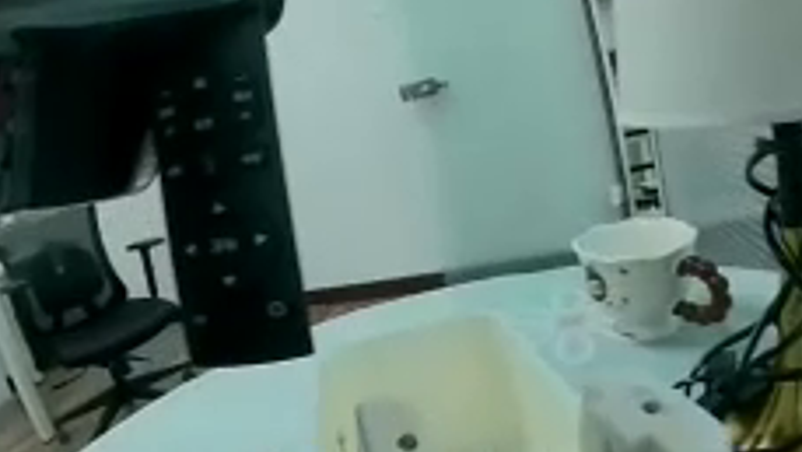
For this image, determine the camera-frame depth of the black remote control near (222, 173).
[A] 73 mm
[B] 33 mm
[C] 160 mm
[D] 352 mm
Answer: [C] 160 mm
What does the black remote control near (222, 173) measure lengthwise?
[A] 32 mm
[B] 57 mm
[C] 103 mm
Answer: [C] 103 mm
